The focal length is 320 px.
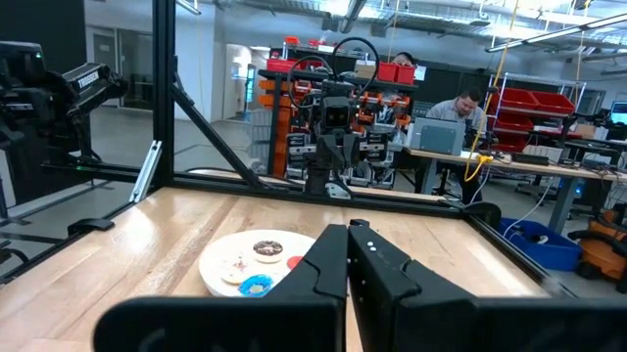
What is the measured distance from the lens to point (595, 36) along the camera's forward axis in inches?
164.25

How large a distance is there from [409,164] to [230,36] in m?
3.671

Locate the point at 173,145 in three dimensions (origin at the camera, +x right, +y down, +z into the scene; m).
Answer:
(-0.318, -0.073, 0.711)

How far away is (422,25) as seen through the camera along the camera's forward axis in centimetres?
441.8

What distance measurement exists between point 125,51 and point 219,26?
1.513 m

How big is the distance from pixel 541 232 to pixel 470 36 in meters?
3.171

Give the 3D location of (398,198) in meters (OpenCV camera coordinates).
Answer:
(0.206, 0.053, 0.785)

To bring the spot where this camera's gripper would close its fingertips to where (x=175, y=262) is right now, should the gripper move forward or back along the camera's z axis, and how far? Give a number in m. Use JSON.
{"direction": "forward", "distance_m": 0.328}

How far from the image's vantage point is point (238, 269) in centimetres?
41.2

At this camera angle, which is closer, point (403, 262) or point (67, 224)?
point (403, 262)

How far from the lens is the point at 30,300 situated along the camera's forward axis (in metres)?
0.334

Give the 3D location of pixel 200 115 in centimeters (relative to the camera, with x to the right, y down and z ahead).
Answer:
(-24.9, -13.4, 68.6)

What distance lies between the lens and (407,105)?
2160 millimetres

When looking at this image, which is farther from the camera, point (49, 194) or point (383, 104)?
point (49, 194)

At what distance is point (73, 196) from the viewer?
246.1 centimetres

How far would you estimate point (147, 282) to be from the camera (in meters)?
0.388

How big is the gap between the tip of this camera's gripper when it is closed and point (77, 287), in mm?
395

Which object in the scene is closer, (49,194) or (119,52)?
(49,194)

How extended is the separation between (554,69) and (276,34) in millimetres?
4024

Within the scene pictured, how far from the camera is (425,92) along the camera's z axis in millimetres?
3915

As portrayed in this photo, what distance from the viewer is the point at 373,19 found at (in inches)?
177.70

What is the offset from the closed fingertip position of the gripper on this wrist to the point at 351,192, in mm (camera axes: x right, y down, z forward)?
(74, 16, 636)

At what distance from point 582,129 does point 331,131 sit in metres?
3.464

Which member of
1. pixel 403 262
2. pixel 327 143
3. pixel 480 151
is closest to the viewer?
pixel 403 262

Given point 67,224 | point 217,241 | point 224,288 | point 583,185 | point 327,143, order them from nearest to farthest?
point 224,288 < point 217,241 < point 327,143 < point 67,224 < point 583,185

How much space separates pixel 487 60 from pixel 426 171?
305.2 cm

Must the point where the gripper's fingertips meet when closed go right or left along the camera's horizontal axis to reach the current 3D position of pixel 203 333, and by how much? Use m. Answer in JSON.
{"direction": "left", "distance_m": 0.023}
